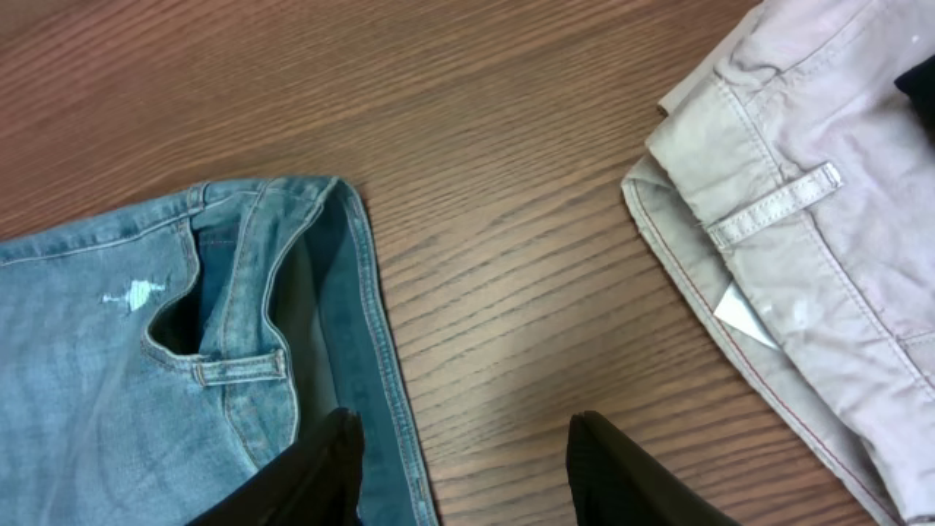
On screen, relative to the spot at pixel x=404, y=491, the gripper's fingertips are higher.
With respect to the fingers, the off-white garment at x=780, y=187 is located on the right.
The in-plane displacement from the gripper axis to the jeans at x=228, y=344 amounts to 0.12 m left and 0.07 m down.
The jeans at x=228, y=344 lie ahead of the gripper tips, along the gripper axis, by 0.13 m.
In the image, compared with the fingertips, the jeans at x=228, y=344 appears higher.
